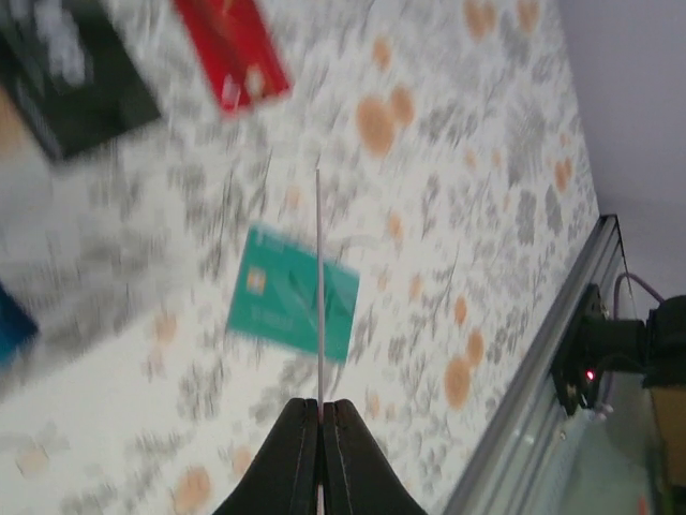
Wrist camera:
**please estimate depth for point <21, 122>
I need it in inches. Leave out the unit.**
6.0

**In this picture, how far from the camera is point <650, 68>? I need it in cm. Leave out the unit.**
68.9

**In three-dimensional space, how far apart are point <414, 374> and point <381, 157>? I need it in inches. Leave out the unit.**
5.9

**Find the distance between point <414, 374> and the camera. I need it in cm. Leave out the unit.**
32.2

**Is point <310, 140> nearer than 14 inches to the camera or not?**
yes

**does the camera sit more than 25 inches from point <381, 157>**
no

